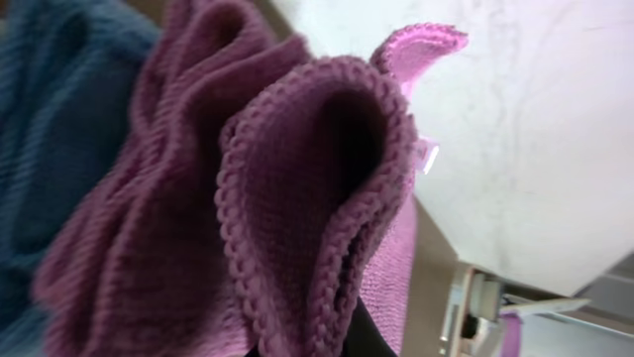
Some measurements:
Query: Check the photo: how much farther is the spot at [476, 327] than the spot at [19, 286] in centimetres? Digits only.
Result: 121.1
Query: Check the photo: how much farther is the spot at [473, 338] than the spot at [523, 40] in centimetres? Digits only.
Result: 102.9
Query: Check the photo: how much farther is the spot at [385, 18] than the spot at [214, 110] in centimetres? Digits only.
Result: 18.3
